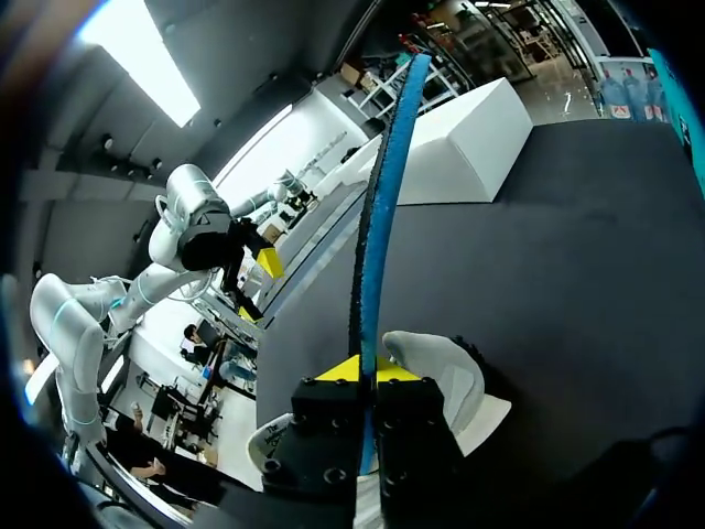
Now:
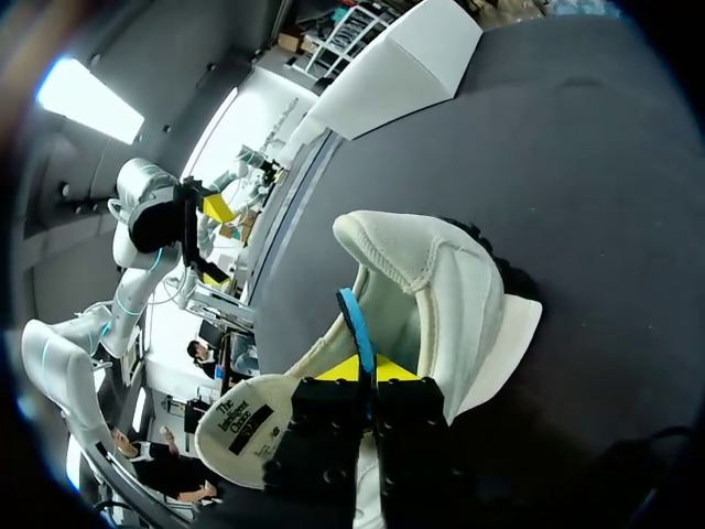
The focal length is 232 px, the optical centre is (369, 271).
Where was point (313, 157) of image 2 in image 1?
[350, 202]
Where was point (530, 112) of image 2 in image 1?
[549, 241]
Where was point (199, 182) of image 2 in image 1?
[257, 226]
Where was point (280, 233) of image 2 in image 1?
[303, 267]
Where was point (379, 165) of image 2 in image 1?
[412, 247]
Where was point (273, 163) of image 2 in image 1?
[310, 194]
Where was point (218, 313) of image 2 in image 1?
[218, 316]
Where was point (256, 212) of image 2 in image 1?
[280, 231]
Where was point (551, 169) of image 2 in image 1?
[547, 302]
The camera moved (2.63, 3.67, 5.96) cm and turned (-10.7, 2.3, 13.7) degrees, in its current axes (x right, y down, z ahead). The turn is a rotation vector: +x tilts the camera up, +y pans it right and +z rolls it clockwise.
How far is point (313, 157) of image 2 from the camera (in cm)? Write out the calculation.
Match in image 1: (350, 202)
Lens distortion: too large to triangulate
Depth by eye ≈ 102.0 cm
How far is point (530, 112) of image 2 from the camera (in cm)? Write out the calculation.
Match in image 1: (549, 241)
Lens distortion: too large to triangulate
Depth by eye ≈ 15.1 cm
